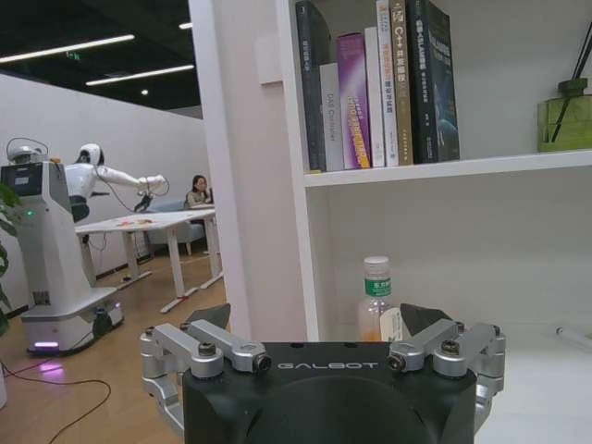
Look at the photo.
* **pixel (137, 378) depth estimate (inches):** 80
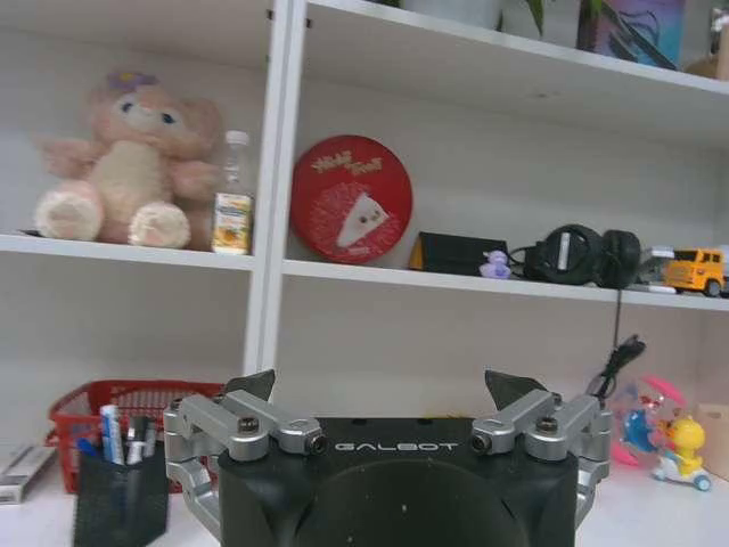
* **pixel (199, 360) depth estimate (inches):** 30
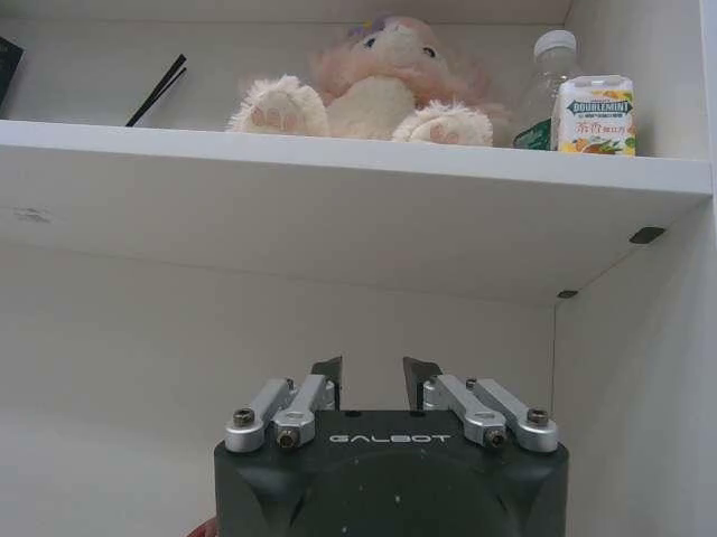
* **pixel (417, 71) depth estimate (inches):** 16
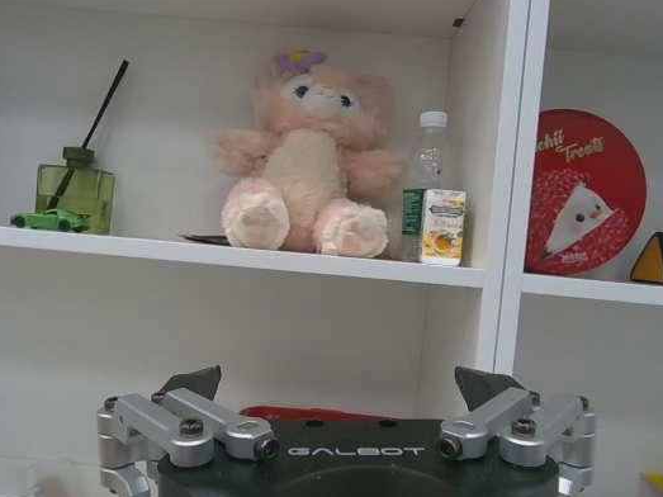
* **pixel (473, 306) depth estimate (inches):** 20
